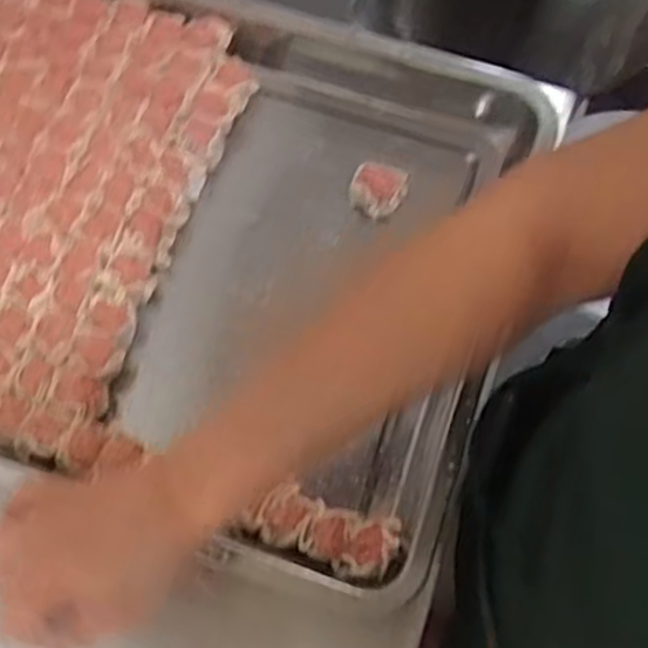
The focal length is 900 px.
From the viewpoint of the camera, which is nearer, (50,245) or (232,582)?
(232,582)

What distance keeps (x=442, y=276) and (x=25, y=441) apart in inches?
13.69

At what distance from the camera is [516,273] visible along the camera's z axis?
1.293 ft

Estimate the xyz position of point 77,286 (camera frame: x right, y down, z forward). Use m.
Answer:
(-0.175, -0.028, 0.640)

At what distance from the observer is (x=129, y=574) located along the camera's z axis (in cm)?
45.0

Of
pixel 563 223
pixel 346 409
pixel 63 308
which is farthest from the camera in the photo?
pixel 63 308

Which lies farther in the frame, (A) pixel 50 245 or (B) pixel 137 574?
(A) pixel 50 245

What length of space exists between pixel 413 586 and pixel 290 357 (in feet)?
0.748

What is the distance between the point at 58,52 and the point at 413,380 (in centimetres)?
44.3

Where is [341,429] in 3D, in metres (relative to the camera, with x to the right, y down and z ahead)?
(0.008, 0.049, 0.430)

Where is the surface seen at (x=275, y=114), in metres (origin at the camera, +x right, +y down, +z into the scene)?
(-0.039, -0.167, 0.709)

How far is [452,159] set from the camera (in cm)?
70.7

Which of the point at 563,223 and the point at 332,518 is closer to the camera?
the point at 563,223

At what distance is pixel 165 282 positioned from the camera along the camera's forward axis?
682mm

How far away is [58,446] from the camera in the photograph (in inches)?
23.83

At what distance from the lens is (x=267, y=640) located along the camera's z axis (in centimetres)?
58.3

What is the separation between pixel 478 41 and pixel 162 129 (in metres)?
0.814

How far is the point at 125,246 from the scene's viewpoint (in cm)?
65.6

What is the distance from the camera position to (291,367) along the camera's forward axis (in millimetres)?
417

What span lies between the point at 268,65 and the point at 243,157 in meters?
0.089

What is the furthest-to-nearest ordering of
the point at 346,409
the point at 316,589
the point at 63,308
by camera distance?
the point at 63,308, the point at 316,589, the point at 346,409

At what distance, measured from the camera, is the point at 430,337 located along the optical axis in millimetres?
411

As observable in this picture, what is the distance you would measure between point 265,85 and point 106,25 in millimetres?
135
